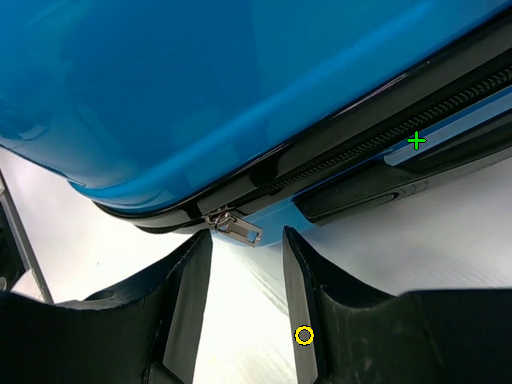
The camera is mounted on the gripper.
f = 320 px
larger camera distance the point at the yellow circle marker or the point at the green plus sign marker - The point at the green plus sign marker
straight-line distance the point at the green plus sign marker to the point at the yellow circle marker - 4 in
